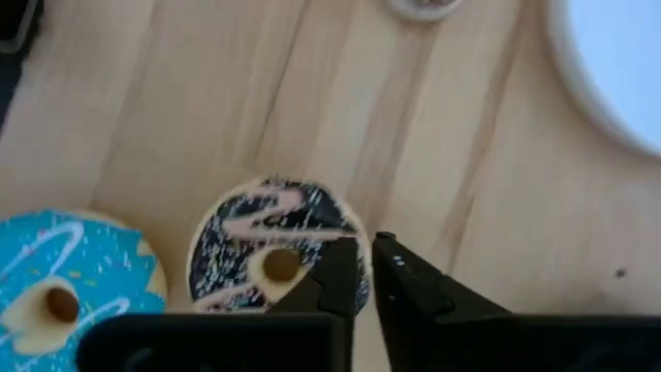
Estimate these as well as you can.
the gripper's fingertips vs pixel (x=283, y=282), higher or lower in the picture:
higher
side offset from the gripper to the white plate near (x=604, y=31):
right by 144 mm
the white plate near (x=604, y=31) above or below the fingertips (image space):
above
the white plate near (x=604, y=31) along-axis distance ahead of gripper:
113 mm
